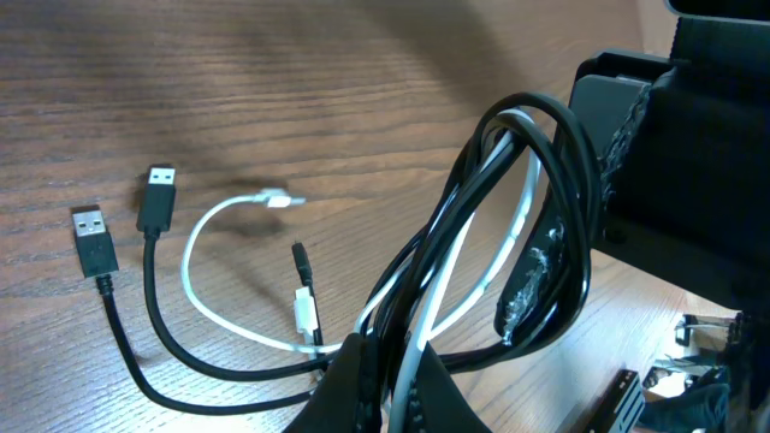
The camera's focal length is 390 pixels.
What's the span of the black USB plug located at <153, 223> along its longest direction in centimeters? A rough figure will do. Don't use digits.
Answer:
four centimetres
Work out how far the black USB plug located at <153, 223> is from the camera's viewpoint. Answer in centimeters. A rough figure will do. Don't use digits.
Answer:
twenty-two centimetres
